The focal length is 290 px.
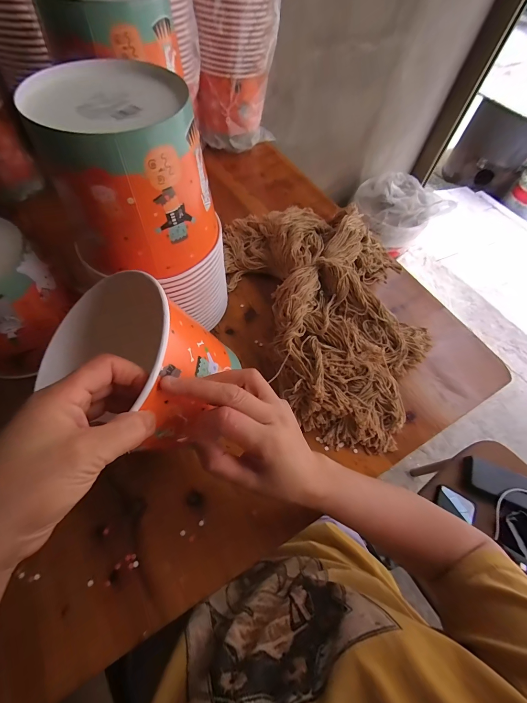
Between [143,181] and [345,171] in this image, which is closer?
[143,181]

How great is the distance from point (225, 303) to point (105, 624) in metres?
0.390

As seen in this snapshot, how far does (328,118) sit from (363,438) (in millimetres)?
1107

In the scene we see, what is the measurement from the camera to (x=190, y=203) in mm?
282

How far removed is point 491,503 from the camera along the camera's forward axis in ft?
2.014

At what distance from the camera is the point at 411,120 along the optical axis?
1.135 m

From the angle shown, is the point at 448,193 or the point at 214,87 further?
the point at 448,193

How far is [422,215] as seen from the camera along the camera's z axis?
3.588 ft

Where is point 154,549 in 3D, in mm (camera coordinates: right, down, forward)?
(-115, 208, 308)

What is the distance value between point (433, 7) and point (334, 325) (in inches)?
44.89

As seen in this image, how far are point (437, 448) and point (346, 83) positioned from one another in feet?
4.156

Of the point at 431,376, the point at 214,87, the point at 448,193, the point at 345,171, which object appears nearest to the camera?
the point at 431,376

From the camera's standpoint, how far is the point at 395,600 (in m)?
0.344

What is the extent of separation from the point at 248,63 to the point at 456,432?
1.254m

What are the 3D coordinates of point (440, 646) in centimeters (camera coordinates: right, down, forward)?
(12.4, 20.7, 20.5)

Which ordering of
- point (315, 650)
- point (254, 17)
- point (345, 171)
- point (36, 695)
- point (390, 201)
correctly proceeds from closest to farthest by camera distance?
point (315, 650) < point (36, 695) < point (254, 17) < point (390, 201) < point (345, 171)

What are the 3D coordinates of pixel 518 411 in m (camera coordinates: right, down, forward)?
(0.999, 0.234, 1.149)

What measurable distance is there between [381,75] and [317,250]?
3.091 feet

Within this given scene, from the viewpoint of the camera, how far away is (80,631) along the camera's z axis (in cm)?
27.5

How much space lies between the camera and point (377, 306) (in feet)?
1.333

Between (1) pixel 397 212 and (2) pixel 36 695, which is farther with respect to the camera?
(1) pixel 397 212

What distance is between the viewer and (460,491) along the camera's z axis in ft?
2.074

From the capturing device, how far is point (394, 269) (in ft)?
1.710
